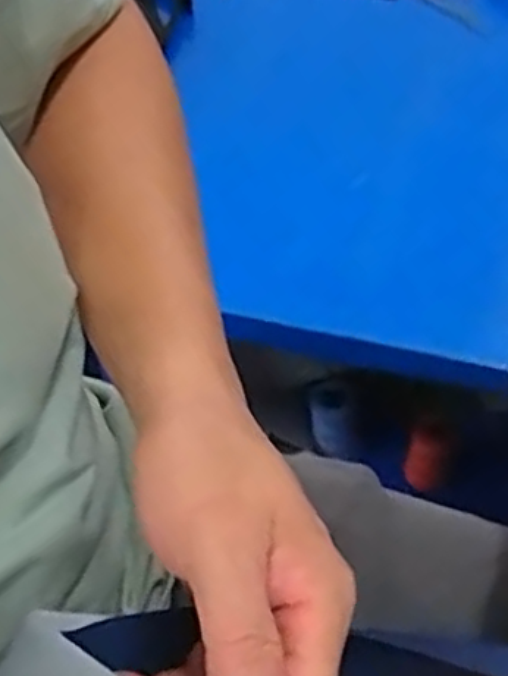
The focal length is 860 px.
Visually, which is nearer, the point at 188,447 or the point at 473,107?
the point at 188,447

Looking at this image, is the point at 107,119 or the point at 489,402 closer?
the point at 107,119

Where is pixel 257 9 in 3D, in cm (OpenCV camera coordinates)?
(0.4, -36.7, 97.1)

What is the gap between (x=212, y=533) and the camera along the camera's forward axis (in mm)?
249

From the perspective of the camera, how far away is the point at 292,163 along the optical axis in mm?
868

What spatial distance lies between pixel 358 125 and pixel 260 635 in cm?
71.1

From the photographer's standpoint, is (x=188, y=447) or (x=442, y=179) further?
(x=442, y=179)

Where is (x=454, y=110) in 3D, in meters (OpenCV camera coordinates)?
(0.197, -0.223, 0.859)

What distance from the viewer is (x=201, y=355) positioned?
311mm

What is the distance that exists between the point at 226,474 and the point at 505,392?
0.976 meters

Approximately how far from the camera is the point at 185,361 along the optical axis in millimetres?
305

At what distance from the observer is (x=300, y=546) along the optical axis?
0.853 feet

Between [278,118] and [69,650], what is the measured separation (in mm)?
734

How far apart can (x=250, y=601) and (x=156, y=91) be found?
24.8 cm

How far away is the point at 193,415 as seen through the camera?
0.919 feet

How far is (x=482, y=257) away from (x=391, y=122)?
0.231m

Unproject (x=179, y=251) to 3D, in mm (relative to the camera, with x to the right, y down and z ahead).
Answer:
(-30, -35, 346)

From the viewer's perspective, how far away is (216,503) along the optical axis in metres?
0.255

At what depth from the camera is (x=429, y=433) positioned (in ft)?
3.210

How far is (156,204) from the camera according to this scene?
1.175 ft

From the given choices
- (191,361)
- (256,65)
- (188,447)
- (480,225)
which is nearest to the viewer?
(188,447)

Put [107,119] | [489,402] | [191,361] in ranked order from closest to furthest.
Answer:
[191,361] → [107,119] → [489,402]

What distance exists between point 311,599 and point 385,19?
806mm
